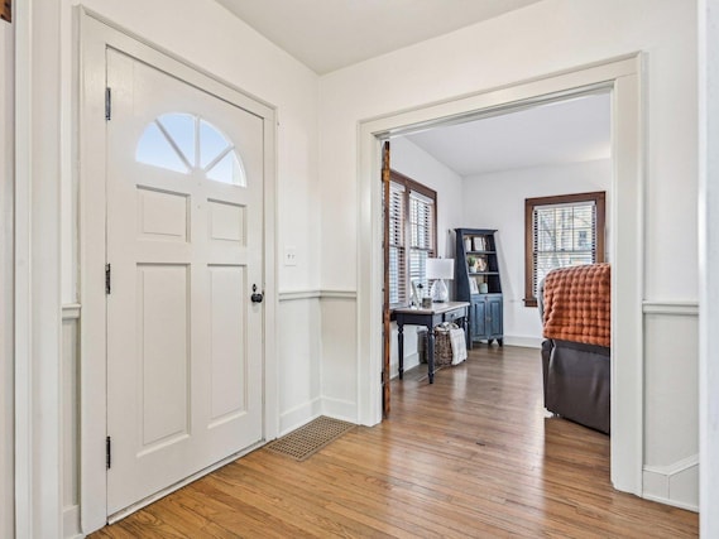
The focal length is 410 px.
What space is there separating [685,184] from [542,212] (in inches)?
169

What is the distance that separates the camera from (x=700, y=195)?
1.46 feet

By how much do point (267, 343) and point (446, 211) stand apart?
3970mm

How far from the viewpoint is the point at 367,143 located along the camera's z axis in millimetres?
2812

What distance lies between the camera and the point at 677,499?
1.91 meters

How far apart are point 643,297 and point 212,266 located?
2.13 meters

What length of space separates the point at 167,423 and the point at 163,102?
1537 mm

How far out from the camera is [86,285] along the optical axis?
163cm

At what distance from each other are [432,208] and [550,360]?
9.03 feet

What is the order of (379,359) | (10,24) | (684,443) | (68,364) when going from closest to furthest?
(10,24)
(68,364)
(684,443)
(379,359)

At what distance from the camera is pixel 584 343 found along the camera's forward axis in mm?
2769

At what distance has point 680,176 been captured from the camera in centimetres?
191

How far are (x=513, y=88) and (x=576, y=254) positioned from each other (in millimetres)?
4164

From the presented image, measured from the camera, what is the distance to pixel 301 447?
2464mm

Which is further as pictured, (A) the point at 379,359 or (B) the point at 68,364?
(A) the point at 379,359

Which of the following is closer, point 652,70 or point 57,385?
point 57,385

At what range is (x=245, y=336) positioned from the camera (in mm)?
2382

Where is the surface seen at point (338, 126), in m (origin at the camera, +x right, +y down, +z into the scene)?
(-0.16, -1.02, 2.94)

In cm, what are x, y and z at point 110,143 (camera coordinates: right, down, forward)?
(-105, -53, 171)

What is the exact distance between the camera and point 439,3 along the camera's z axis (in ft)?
7.38

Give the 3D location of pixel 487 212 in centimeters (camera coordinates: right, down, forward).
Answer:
(192, -86, 631)

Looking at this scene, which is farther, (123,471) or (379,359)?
(379,359)

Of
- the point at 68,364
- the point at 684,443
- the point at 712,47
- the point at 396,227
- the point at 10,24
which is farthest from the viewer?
the point at 396,227
